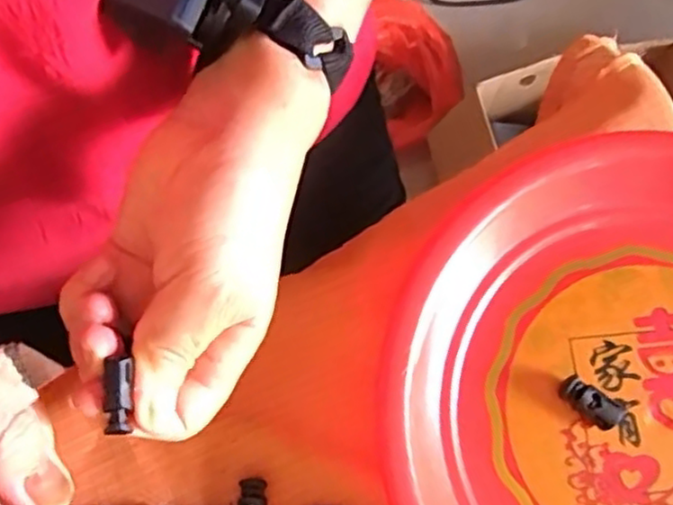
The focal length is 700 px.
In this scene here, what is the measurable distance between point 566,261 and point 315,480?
15.9 cm

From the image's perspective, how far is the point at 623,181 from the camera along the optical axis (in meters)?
0.339

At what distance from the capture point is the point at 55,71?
268 millimetres

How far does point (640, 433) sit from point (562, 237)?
9.8 cm

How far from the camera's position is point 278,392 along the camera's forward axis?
1.131 feet

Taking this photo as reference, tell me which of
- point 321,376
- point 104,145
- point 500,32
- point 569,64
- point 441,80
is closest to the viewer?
point 104,145

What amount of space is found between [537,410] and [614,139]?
13.1 centimetres

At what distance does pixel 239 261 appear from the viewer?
0.252 meters

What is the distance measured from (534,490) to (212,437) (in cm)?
15.3

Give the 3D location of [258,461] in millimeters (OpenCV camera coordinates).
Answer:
(-37, 100, 332)

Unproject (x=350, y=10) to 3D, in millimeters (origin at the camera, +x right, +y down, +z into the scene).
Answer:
(6, -99, 291)

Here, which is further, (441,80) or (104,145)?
(441,80)

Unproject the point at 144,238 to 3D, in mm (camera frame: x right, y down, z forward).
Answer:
(-77, -5, 280)

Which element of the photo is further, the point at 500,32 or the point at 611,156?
the point at 500,32

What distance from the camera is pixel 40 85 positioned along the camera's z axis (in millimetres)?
283

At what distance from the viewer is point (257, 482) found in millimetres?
328

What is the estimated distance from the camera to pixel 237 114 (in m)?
0.261

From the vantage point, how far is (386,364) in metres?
0.313

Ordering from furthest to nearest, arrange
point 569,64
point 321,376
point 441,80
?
1. point 441,80
2. point 569,64
3. point 321,376

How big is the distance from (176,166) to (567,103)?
26.8 centimetres

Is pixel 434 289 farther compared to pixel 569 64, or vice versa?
pixel 569 64

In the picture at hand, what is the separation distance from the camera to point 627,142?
0.333m
